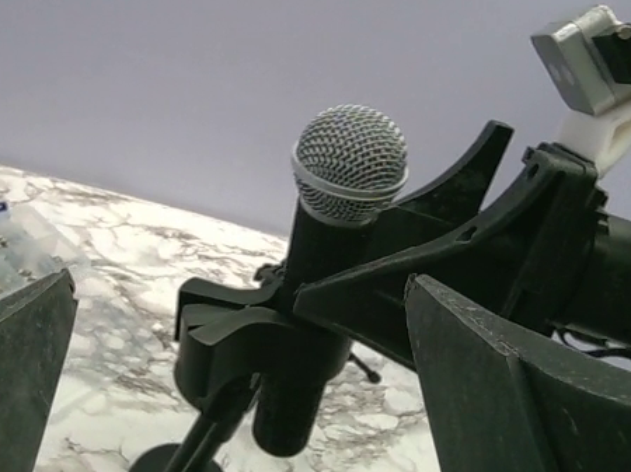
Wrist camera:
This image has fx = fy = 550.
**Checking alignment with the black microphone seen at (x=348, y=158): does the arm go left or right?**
Right.

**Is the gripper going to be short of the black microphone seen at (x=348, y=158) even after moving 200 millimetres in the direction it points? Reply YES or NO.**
NO.

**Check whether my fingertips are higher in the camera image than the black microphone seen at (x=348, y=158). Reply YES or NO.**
NO.

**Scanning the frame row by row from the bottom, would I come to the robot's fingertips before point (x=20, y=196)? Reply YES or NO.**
YES.

